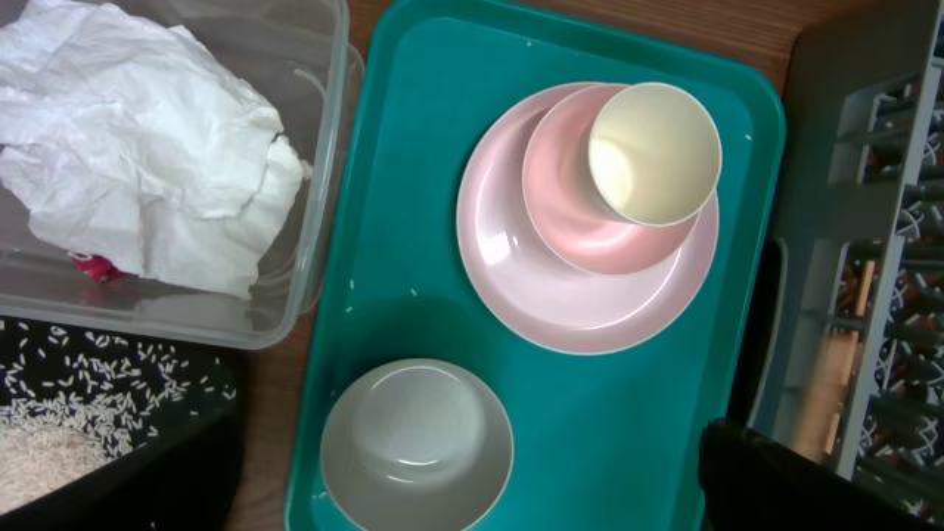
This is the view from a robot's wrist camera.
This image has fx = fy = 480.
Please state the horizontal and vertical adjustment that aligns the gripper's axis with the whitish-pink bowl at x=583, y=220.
7.7 centimeters right and 4.7 centimeters down
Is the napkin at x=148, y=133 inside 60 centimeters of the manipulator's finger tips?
Yes
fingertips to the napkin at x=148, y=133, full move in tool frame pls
18.6 centimeters left, 2.1 centimeters up and 20.6 centimeters forward
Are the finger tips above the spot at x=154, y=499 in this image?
Yes
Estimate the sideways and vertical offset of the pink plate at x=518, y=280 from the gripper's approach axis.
3.2 centimeters right and 8.6 centimeters down
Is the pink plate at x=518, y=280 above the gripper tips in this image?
Yes
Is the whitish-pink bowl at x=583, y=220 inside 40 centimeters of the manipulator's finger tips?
Yes
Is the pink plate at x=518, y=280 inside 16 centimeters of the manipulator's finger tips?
No
